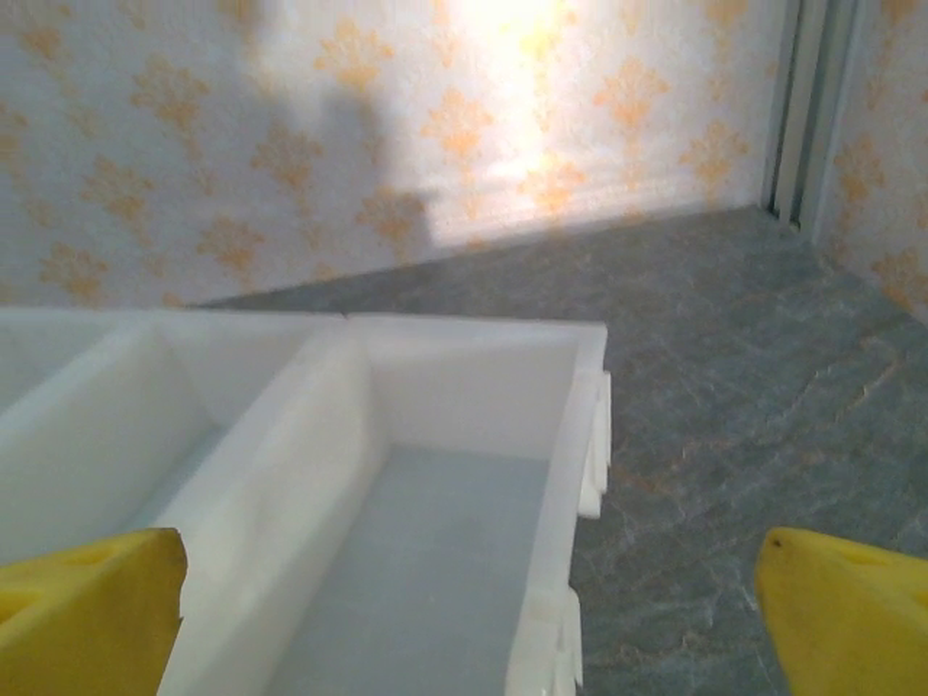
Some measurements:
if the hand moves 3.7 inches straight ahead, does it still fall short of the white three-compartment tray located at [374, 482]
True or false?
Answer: True
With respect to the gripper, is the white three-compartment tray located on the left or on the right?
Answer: left
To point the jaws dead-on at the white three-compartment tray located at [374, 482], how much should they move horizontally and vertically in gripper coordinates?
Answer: Left 1.9 inches, down 4.4 inches
